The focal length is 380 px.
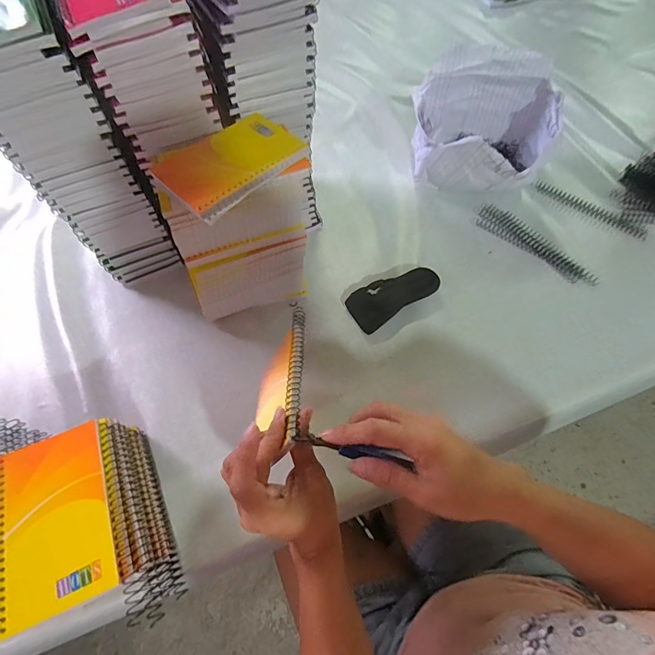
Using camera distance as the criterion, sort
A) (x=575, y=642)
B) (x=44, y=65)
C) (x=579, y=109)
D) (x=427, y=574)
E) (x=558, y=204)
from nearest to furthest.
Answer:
(x=575, y=642) < (x=44, y=65) < (x=427, y=574) < (x=558, y=204) < (x=579, y=109)

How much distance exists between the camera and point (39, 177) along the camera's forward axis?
36.4cm

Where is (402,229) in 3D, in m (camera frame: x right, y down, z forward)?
(0.111, -0.144, 0.557)

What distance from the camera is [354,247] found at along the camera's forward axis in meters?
0.55

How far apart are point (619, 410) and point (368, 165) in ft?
3.76

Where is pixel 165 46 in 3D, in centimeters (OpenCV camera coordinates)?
(-13.5, -23.5, 32.2)

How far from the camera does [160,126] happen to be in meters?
0.37

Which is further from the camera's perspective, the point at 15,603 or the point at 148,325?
the point at 148,325

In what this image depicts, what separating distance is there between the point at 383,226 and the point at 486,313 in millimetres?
198

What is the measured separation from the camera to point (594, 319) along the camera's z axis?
462 millimetres

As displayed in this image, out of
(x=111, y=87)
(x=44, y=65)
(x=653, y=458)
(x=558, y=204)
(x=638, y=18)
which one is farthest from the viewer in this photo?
(x=653, y=458)

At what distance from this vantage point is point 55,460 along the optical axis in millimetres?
317

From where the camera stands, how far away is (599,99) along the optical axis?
654mm

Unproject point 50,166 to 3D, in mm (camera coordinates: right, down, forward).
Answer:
(-261, -151, 361)

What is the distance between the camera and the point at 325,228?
1.845ft

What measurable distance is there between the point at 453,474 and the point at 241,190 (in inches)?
11.58

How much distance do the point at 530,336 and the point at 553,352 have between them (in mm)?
31

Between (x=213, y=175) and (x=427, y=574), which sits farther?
(x=427, y=574)

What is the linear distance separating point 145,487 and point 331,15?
1045mm

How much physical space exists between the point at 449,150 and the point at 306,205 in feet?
0.66

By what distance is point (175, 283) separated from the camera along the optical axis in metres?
0.51

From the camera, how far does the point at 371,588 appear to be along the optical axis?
0.45 meters

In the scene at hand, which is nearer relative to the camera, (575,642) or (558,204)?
(575,642)
